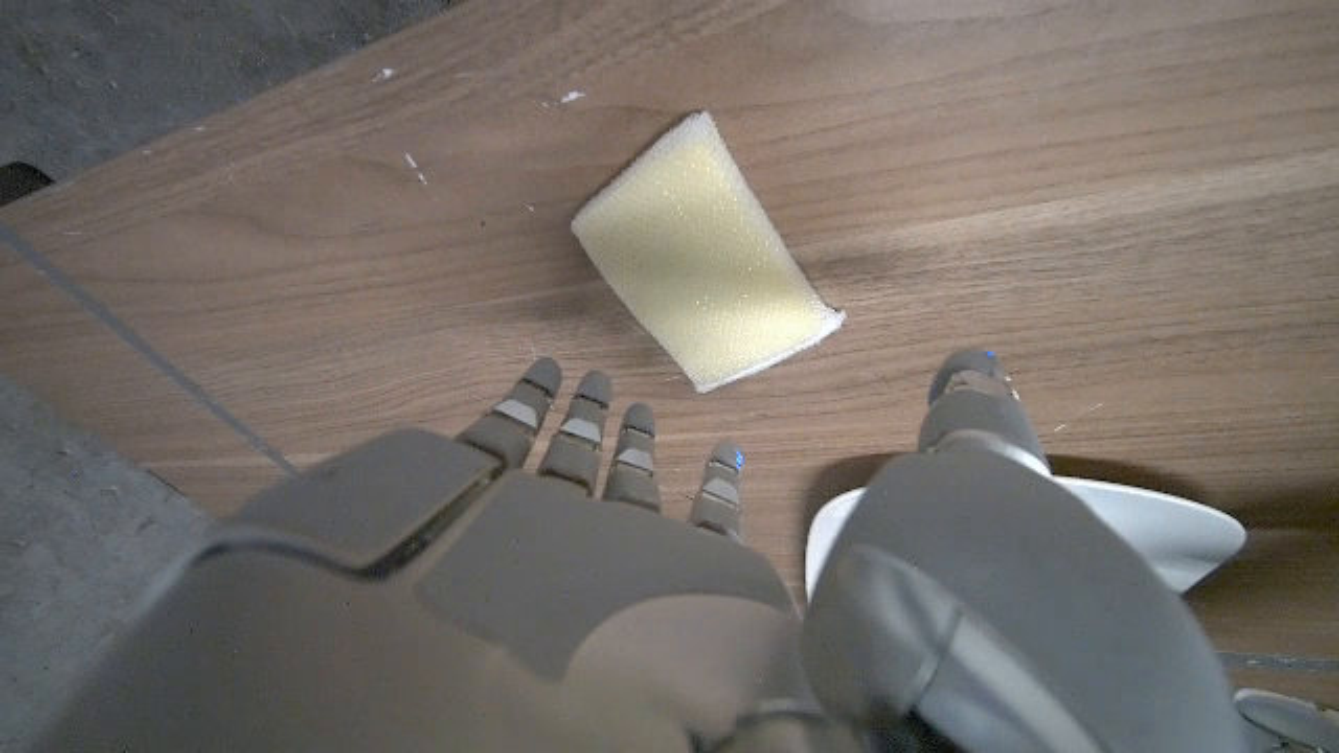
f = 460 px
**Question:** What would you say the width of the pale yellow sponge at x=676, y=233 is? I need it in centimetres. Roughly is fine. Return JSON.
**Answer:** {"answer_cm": 7}

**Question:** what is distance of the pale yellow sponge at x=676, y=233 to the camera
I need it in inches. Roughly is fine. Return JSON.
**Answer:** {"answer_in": 8}

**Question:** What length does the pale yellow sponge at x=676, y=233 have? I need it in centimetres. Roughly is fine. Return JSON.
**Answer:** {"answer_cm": 10}

